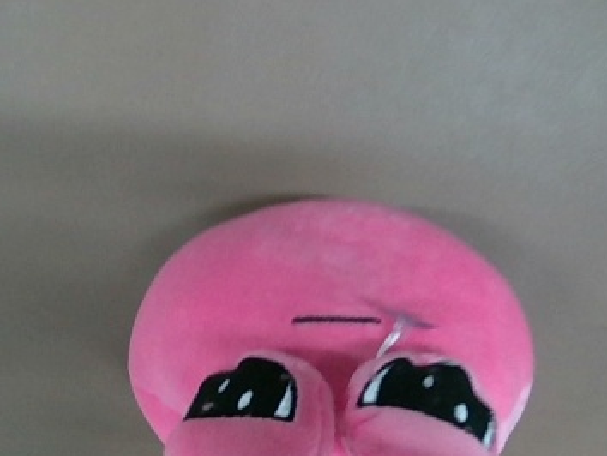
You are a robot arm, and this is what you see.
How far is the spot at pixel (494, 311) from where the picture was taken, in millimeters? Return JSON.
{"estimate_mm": 278}
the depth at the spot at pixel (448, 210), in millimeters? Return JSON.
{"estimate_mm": 361}
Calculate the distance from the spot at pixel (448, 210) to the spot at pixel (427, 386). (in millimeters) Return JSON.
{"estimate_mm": 164}
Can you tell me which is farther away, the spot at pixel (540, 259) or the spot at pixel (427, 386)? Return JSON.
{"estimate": "spot at pixel (540, 259)"}
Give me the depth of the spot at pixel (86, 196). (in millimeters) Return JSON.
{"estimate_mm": 376}
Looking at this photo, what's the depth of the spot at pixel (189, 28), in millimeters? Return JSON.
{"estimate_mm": 356}
